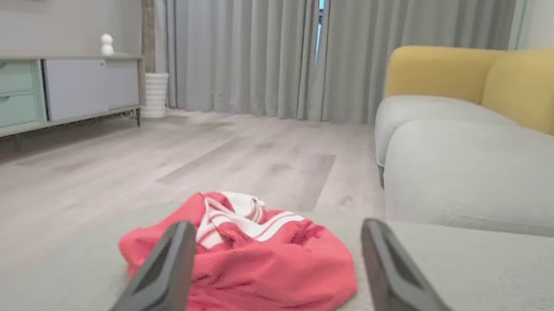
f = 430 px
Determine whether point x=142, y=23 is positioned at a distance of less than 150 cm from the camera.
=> no
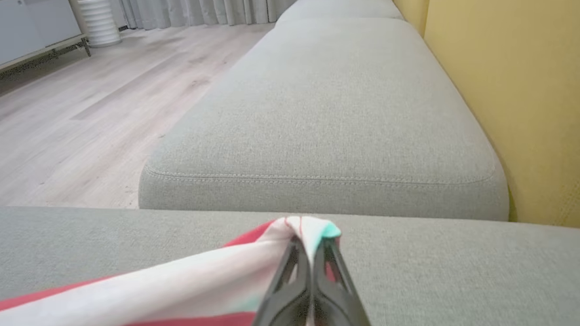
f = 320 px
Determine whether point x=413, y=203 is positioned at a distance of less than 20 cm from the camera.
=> no
